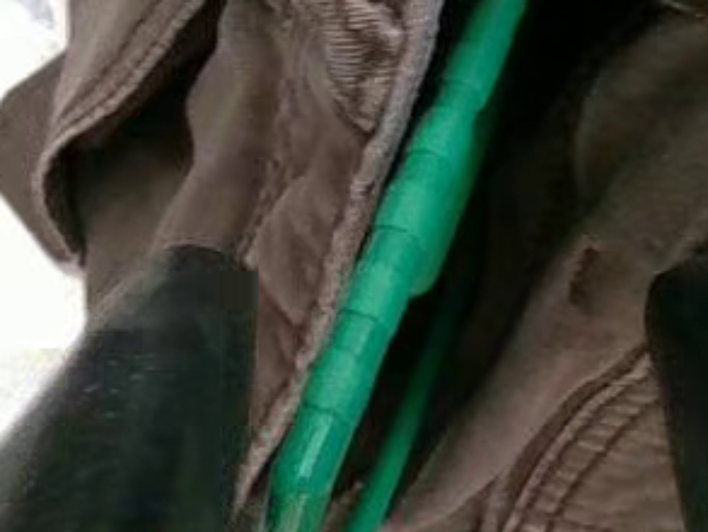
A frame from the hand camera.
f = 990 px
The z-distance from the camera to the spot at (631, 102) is 10.0 cm.
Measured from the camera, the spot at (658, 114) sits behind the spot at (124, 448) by 3.4 cm.
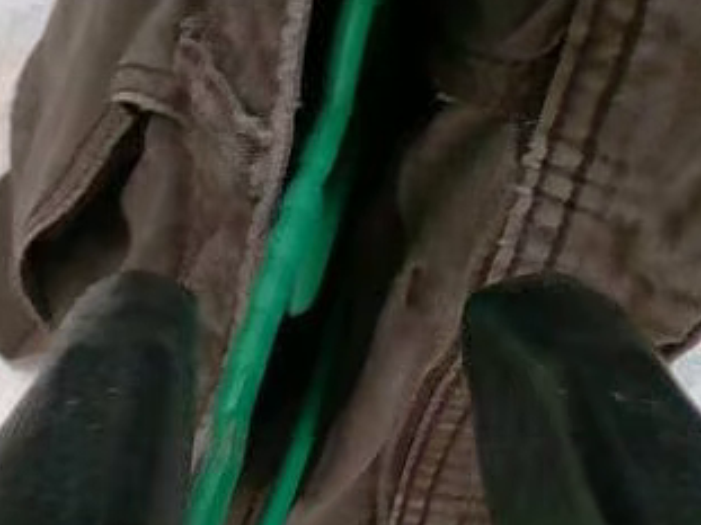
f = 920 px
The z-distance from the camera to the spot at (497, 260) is 13.5 cm.
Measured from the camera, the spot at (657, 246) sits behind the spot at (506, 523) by 3.7 cm.
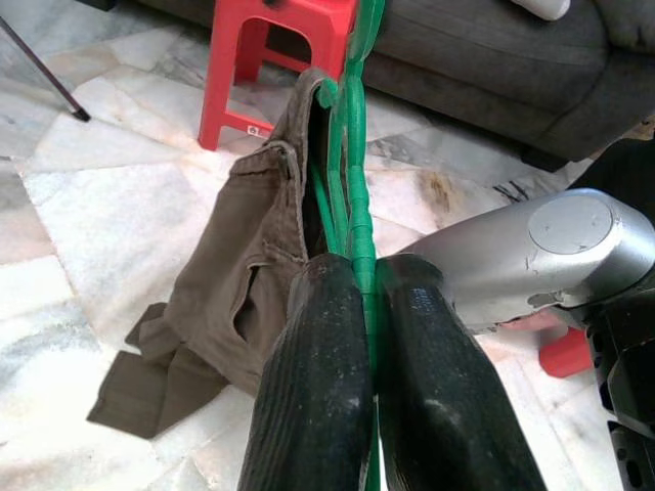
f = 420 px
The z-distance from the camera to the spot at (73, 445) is 67.0 cm.
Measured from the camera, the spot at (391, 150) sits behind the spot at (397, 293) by 118.2 cm.
